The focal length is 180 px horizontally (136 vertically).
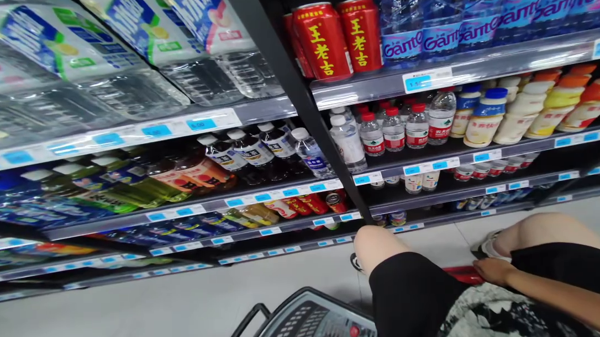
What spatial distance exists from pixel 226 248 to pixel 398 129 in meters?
1.394

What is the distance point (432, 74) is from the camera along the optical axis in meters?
0.210

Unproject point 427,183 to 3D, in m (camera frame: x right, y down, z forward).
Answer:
(0.454, 0.083, 0.547)

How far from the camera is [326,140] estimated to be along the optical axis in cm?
34.2

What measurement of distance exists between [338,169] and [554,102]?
56.1 centimetres

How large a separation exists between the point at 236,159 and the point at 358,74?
0.379 metres

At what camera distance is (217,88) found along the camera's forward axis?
0.312 metres

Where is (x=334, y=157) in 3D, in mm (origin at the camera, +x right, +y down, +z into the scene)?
(75, -32, 390)

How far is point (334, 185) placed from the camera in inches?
19.29

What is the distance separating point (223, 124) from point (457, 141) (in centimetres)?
64.2

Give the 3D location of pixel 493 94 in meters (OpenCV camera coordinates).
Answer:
(0.403, -0.210, 0.250)

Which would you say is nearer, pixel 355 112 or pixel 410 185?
pixel 355 112

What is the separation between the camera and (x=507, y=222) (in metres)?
0.697

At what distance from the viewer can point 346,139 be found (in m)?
0.366

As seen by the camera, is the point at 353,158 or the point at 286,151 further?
the point at 286,151

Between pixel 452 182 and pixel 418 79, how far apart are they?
0.676m

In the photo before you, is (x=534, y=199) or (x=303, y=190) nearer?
(x=303, y=190)

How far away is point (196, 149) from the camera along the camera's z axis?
58.2cm

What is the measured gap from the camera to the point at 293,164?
52.1cm

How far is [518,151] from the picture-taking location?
0.312 metres

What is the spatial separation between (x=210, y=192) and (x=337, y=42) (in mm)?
629
